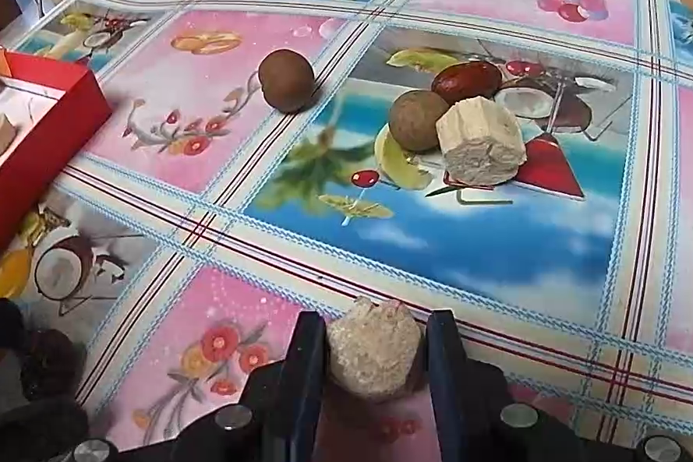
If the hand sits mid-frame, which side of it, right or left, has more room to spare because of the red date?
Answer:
left
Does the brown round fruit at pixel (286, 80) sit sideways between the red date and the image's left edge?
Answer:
yes
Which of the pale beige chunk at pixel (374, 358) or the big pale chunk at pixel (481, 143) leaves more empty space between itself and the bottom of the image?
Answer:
the big pale chunk
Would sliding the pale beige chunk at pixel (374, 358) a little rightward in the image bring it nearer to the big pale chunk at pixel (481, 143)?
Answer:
yes
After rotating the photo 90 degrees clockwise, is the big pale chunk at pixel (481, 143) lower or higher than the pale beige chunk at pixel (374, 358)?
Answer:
lower
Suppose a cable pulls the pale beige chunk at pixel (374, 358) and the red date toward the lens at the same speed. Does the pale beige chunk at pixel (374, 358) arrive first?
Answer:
yes
